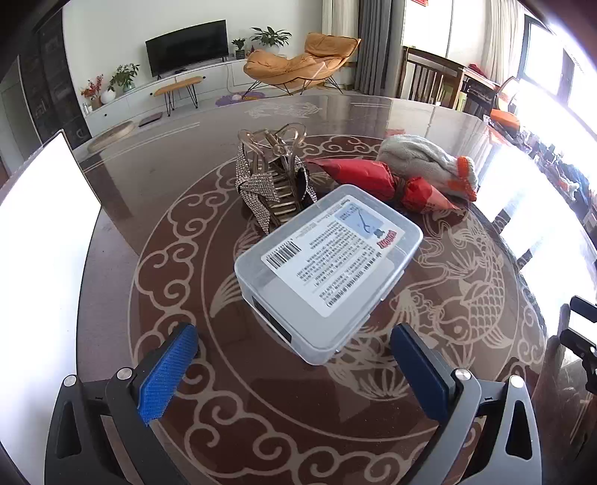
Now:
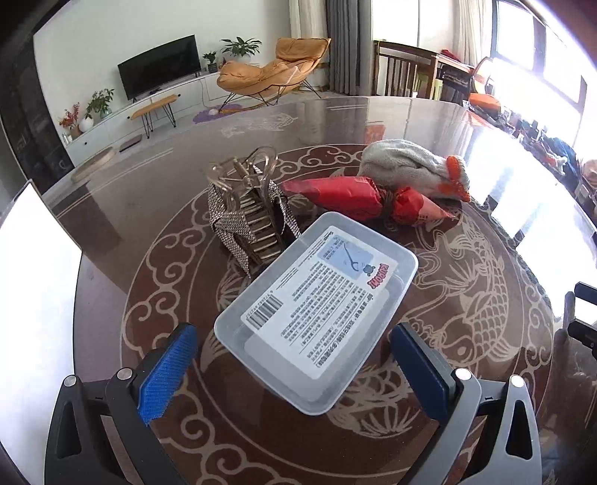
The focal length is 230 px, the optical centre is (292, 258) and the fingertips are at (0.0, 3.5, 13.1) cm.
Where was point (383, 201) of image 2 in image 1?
[396, 186]
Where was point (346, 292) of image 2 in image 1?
[357, 248]
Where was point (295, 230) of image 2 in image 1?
[315, 198]
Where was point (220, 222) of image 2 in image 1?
[247, 183]
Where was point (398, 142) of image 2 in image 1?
[414, 137]
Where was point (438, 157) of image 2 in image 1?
[450, 156]
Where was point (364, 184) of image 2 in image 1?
[380, 168]
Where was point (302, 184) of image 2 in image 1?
[324, 161]
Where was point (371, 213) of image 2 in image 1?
[384, 195]
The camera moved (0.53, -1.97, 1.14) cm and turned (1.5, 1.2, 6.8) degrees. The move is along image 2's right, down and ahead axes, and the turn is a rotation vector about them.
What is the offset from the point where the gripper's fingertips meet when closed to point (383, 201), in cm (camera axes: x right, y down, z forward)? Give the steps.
Same point in image 1: (396, 186)
Lens distortion: too large to triangulate
Depth by eye ~ 14.5 cm
Right of the camera ~ 6.2 cm
Down from the camera ~ -3.9 cm
From the fingertips = (right, down, depth) - fingertips = (6.2, -3.9, 14.5) - (0.0, 3.5, 13.1) = (6.2, -7.4, 1.4) cm
Between the fingers? no
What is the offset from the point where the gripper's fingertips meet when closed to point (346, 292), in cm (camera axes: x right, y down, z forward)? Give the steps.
Same point in image 1: (357, 248)
Lens distortion: small
Without the rotation = (357, 248) rotated by (-1.5, -1.2, -6.8) degrees = (350, 247)
Shift in y = 247 - 292 = -45 px
Pixels from centre = 247 - 258 = -11 px
Depth = (focal length * move down - pixels from centre * move ahead) / shift = (230 * (-1.97) - (-11) * 1.14) / (-45) = (-453.1 - (-12.54)) / (-45) = -440.56 / (-45) = 9.8 cm
Right of the camera = (x - centre x) * depth / focal length = (346 - 292) * 9.8 / 230 = 2.3 cm
Down from the camera = (y - centre y) * depth / focal length = (292 - 258) * 9.8 / 230 = 1.4 cm
From the fingertips = (right, down, depth) - fingertips = (2.3, 1.4, 9.8) - (0.0, 3.5, 13.1) = (2.3, -2.1, -3.3) cm
Between the fingers? no
